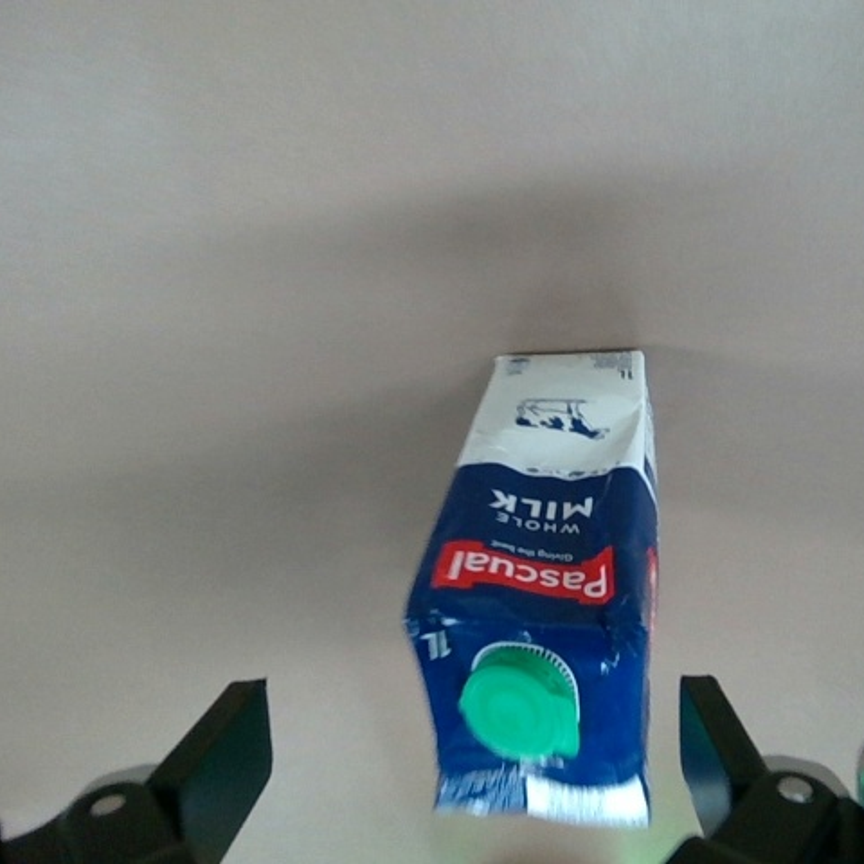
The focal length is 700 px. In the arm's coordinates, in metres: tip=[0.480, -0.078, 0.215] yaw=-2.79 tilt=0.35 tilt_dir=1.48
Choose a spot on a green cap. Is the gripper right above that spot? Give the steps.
Green cap: pixel (519, 697)
Where the gripper would land: (502, 587)
Offset right in the image: about 0.008 m
Offset up in the image: about -0.017 m
Image right, in the arm's axes = (cos(yaw), sin(yaw)) = (cos(-2.79), sin(-2.79)) = (-0.939, -0.344)
Image up, in the arm's axes = (-sin(yaw), cos(yaw)) = (0.344, -0.939)
Move = offset right * image right + offset up * image up = 0.008 * (-0.939, -0.344) + (-0.017) * (0.344, -0.939) = (-0.013, 0.013) m
New position = tip + move = (0.480, -0.078) + (-0.013, 0.013) = (0.467, -0.065) m
Length of the move = sqrt((-0.013)^2 + 0.013^2) = 0.018 m
Lined up (within 0.02 m)? 0.018 < 0.02, so yes
